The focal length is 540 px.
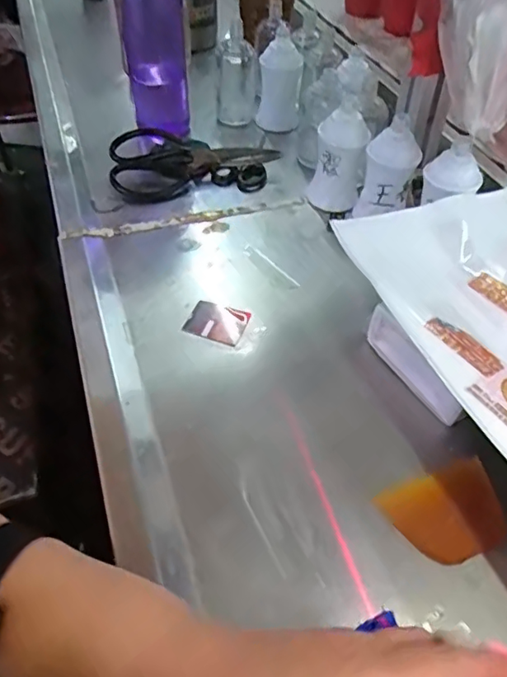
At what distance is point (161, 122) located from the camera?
66.8cm

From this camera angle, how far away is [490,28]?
1.266 ft

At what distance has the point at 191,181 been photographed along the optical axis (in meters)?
0.617

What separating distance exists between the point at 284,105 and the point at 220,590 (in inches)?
22.85

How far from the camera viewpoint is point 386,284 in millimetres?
419

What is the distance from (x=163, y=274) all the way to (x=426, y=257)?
0.870 feet

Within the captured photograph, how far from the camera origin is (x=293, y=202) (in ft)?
1.982

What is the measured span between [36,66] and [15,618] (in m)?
0.748

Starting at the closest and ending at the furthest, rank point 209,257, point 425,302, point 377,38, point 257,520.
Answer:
point 257,520 → point 425,302 → point 209,257 → point 377,38

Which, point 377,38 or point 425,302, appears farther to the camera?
point 377,38

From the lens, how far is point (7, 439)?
1.883 ft

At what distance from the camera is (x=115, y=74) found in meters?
1.055

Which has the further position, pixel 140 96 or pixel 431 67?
pixel 140 96

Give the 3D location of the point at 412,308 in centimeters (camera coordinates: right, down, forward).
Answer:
(12.2, -2.3, 40.6)

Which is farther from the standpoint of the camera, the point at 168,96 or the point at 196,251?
the point at 168,96

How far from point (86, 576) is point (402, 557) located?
0.204 m

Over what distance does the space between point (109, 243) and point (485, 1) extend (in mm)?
395

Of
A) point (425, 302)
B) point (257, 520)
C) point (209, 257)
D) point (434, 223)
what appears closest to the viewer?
point (257, 520)

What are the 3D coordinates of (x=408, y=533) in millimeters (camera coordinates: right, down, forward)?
(105, 132, 365)

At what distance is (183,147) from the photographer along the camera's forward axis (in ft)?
2.146

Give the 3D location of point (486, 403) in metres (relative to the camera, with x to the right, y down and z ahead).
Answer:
(0.155, 0.043, 0.353)

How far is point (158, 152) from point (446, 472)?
47.7cm

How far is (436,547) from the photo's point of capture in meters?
0.359
